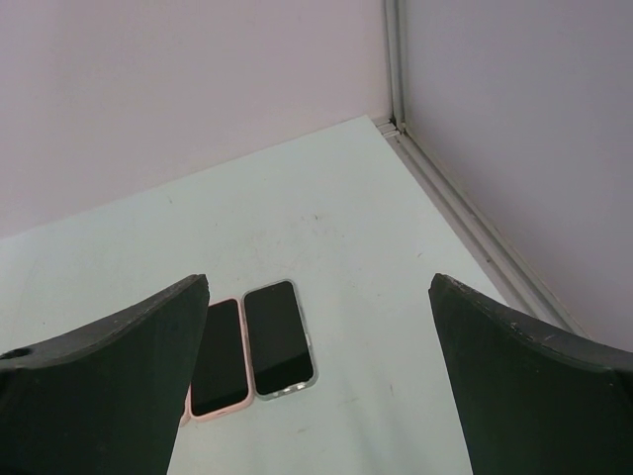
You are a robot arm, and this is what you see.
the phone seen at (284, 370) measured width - 0.071 metres
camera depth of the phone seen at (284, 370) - 0.446 metres
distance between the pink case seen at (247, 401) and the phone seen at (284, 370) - 0.052 metres
